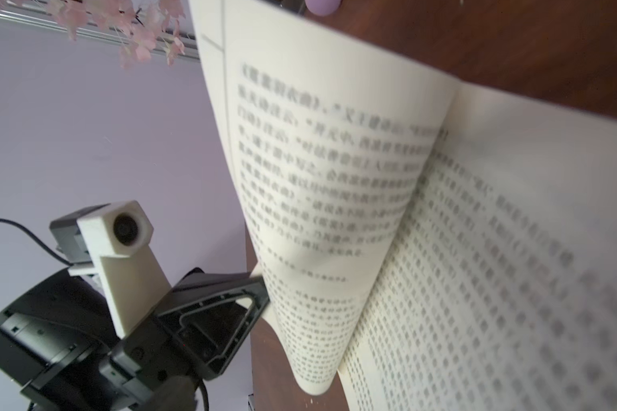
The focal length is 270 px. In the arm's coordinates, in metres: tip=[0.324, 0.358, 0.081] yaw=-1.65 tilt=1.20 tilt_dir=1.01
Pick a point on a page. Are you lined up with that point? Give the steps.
Page: pixel (583, 197)
Where the gripper would land if it went straight down: (442, 351)
Error right in the picture ≈ 0.046 m
Error up in the picture ≈ 0.060 m
Picture right, in the arm's axes = (cos(yaw), sin(yaw)) = (cos(-1.65), sin(-1.65)) = (-0.079, -0.997)
Picture up, in the arm's axes = (-sin(yaw), cos(yaw)) = (0.997, -0.079)
Move = error right · picture right + error up · picture up = 0.046 · (-0.079, -0.997) + 0.060 · (0.997, -0.079) = (0.056, -0.051) m
New position = tip + move = (0.324, 0.358) + (0.056, -0.051) = (0.380, 0.307) m
Length of the move = √(0.056² + (-0.051)²) = 0.076 m
Lined up (within 0.02 m)? 0.076 ≥ 0.02, so no
